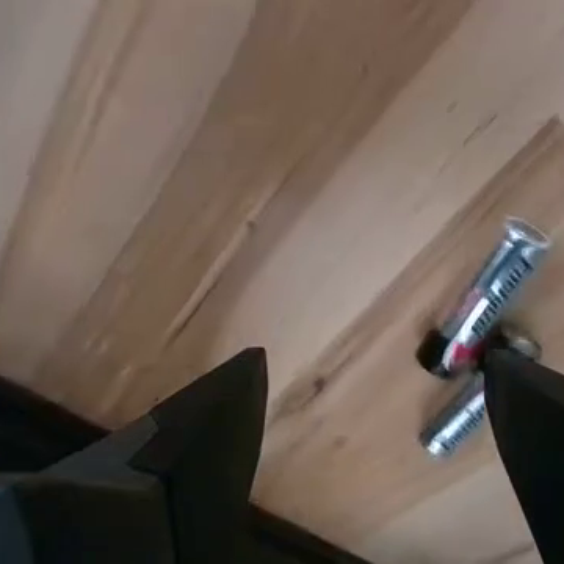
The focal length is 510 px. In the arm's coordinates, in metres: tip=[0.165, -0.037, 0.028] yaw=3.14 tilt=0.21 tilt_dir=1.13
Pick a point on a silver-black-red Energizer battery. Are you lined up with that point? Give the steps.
Silver-black-red Energizer battery: pixel (453, 342)
Where the gripper would land: (385, 273)
Error right in the picture ≈ 0.021 m
Error up in the picture ≈ -0.019 m
Picture right, in the arm's axes = (cos(yaw), sin(yaw)) = (cos(3.14), sin(3.14)) = (-1.000, 0.002)
Picture up, in the arm's axes = (-sin(yaw), cos(yaw)) = (-0.002, -1.000)
Move = error right × picture right + error up × picture up = 0.021 × (-1.000, 0.002) + (-0.019) × (-0.002, -1.000) = (-0.021, 0.019) m
Target = tip + move = (0.165, -0.037) + (-0.021, 0.019) = (0.144, -0.018) m
Length of the move = √((-0.021)² + 0.019²) = 0.028 m
Lined up (within 0.02 m)? 0.028 ≥ 0.02, so no
